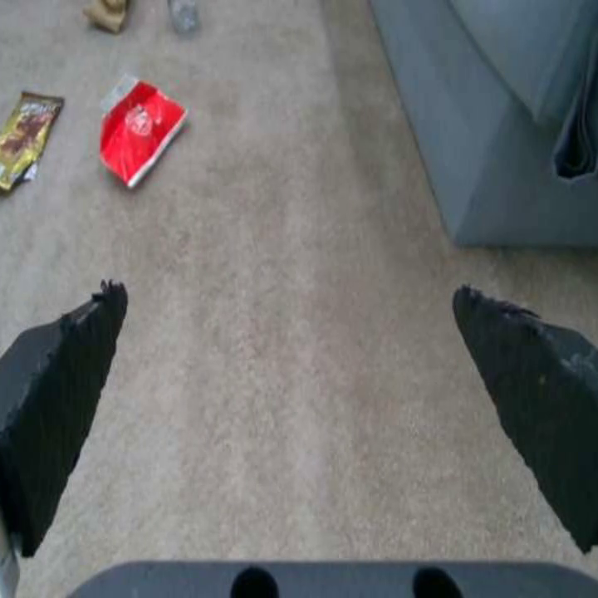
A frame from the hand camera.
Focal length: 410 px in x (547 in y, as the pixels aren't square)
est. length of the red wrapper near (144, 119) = 0.138 meters
